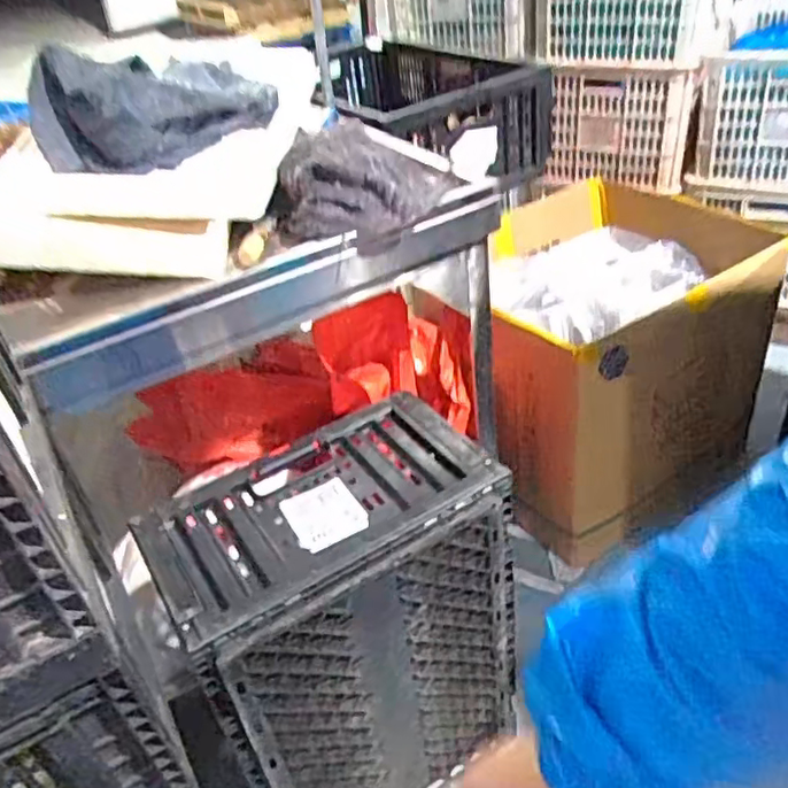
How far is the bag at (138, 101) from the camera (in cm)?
94.8
